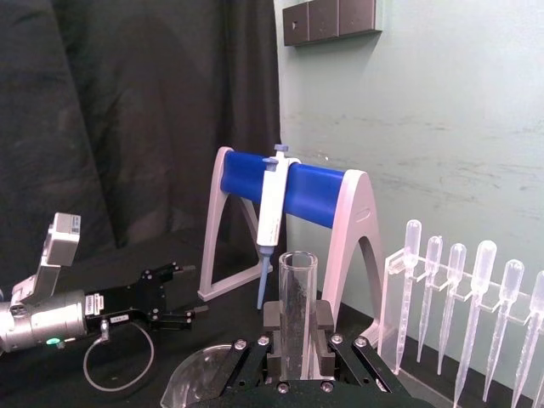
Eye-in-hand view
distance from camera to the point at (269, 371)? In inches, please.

5.3 in

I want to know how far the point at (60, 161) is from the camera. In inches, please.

27.8 in

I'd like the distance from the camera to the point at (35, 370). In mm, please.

476 mm

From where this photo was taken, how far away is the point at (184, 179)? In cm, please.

90.2 cm

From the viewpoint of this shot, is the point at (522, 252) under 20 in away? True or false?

false

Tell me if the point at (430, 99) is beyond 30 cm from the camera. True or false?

true

